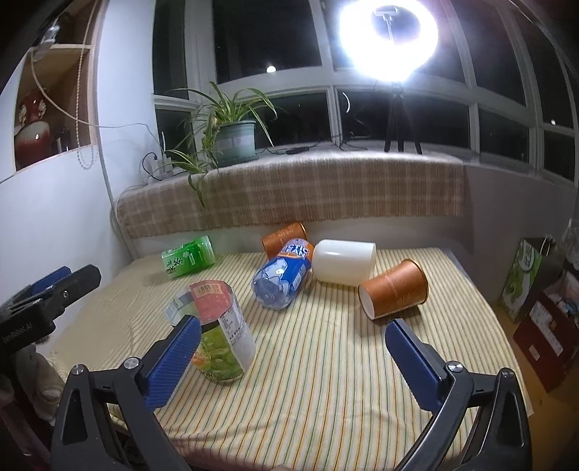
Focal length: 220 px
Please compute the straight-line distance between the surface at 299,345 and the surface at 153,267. Approx. 446 millimeters
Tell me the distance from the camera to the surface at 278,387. Approx. 219 millimeters
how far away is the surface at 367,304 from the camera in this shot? Approx. 283 millimeters
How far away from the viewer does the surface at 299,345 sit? Approx. 272 millimeters
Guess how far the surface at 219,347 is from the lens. Approx. 203 millimeters
